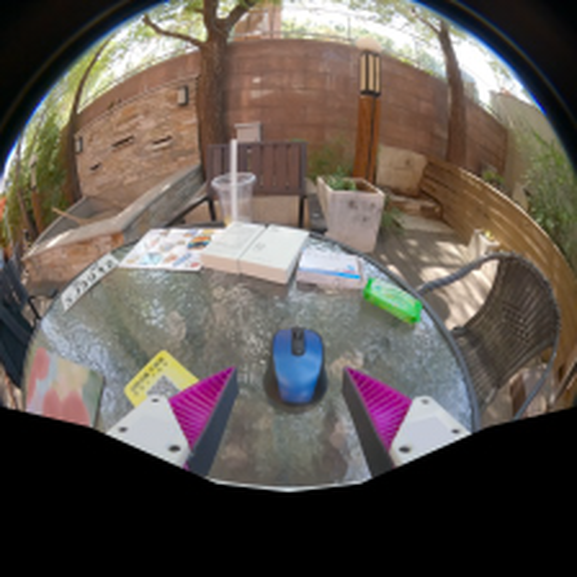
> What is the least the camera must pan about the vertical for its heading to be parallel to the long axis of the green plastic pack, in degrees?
57°.
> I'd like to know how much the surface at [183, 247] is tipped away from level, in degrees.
0°.
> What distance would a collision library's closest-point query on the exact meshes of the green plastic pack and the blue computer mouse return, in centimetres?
11 cm.
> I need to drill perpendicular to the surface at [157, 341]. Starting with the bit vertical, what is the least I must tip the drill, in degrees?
0°.
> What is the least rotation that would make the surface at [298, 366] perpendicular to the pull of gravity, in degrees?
6°.
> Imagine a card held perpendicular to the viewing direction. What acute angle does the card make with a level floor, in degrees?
47°.
